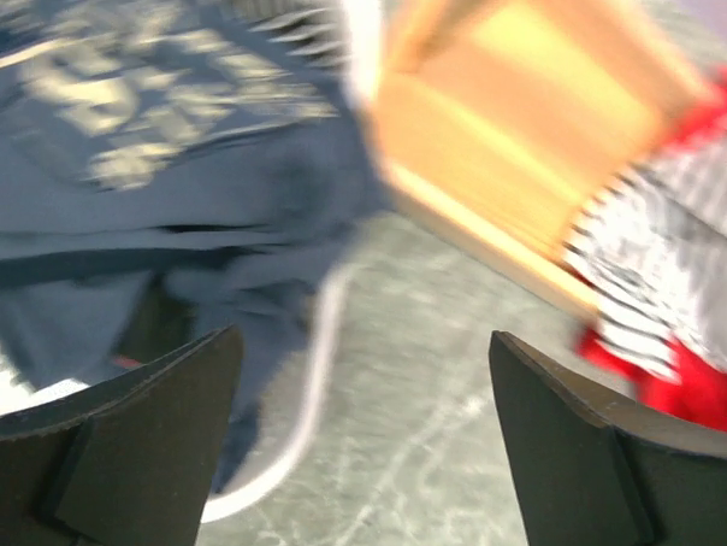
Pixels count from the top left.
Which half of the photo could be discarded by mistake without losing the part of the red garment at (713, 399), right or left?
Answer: Left.
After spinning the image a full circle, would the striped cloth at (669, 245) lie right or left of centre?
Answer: Right.
